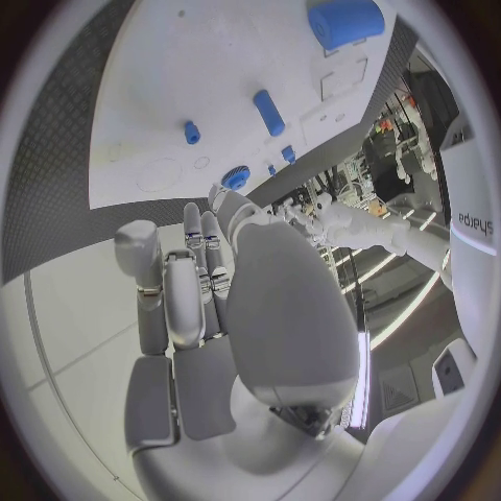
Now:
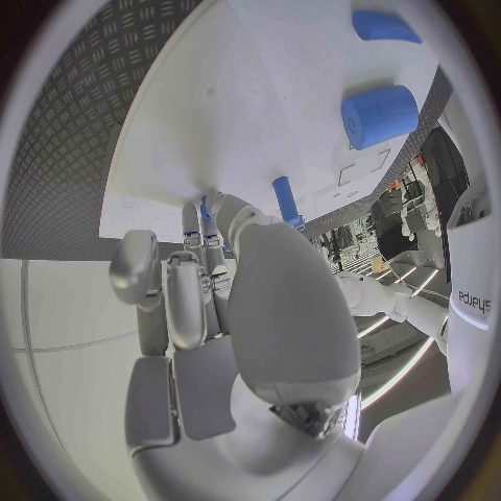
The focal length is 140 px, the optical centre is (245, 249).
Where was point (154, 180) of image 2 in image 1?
[136, 118]
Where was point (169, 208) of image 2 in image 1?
[154, 153]
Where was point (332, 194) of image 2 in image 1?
[318, 117]
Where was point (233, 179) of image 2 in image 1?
[213, 102]
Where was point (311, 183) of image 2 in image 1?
[294, 102]
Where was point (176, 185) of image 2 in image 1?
[158, 120]
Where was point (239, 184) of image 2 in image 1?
[220, 108]
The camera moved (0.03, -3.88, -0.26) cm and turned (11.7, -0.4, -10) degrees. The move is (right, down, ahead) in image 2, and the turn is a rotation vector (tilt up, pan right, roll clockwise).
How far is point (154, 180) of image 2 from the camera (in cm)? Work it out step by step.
Same point in image 1: (136, 118)
Lens distortion: too large to triangulate
Estimated depth ≈ 9.8 cm
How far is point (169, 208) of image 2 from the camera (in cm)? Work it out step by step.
Same point in image 1: (154, 153)
Lens distortion: too large to triangulate
Estimated depth ≈ 14.0 cm
